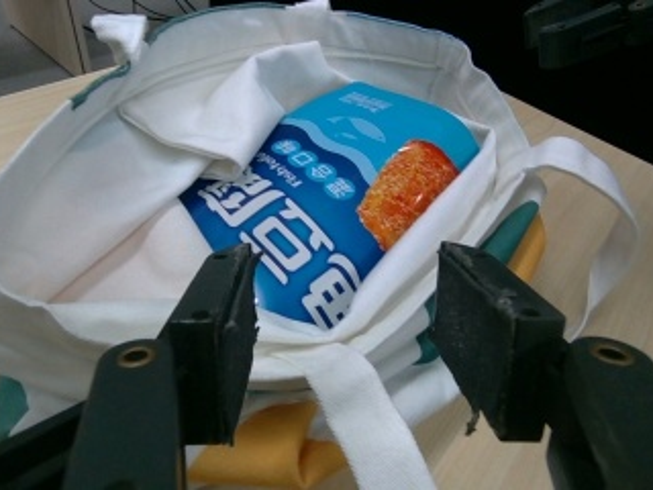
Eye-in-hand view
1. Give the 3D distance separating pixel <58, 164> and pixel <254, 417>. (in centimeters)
13.5 cm
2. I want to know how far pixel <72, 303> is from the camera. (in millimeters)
173 mm
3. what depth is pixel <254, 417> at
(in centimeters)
16.7 cm
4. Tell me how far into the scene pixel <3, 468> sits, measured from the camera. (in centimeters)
5.7 cm
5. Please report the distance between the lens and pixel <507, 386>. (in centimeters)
7.5 cm
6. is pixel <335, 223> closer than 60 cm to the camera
yes
